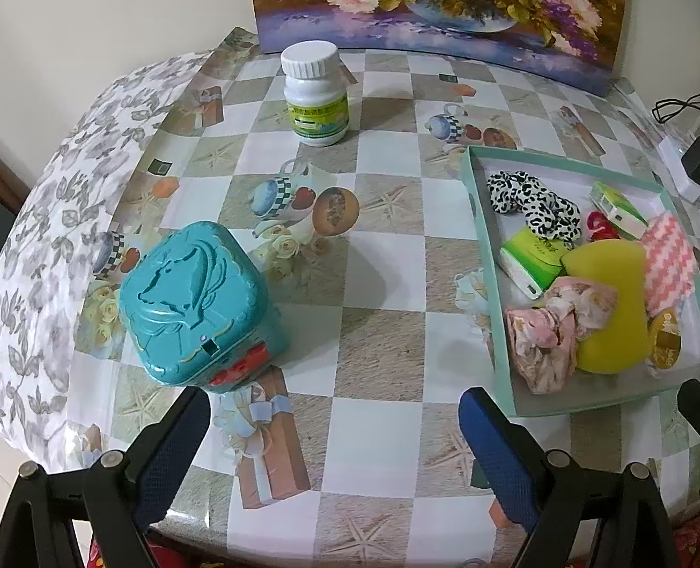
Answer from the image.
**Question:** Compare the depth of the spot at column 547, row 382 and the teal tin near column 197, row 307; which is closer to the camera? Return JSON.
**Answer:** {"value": "teal tin near column 197, row 307"}

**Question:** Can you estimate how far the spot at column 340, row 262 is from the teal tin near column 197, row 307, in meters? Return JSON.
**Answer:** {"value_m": 0.131}

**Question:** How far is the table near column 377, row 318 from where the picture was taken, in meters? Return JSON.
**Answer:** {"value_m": 0.238}

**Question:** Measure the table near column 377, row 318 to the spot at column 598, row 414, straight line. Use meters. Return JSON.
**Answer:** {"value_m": 0.201}

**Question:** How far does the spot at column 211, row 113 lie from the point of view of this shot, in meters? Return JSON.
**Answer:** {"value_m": 0.353}

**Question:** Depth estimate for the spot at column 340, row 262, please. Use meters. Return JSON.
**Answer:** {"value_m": 0.259}

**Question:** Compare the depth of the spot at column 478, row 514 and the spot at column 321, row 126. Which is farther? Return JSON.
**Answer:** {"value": "spot at column 321, row 126"}

